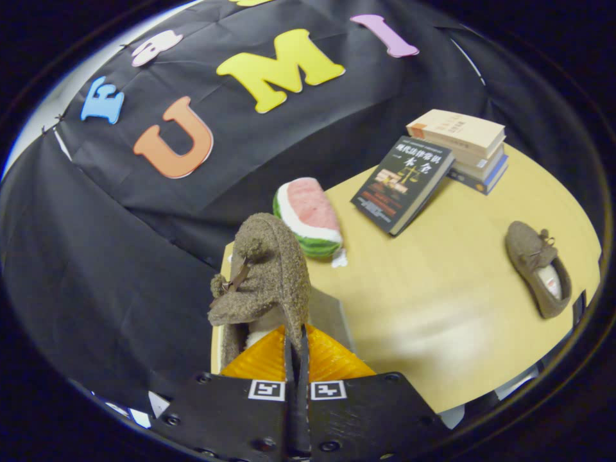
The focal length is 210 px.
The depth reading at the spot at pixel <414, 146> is 452 mm.
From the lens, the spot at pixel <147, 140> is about 554 mm away.
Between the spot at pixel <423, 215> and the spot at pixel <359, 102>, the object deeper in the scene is the spot at pixel <359, 102>.
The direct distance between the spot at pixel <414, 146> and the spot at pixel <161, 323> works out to 1277 mm.
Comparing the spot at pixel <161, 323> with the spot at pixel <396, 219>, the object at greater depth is the spot at pixel <161, 323>.
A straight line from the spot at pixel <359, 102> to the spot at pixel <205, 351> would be 1481 mm long.
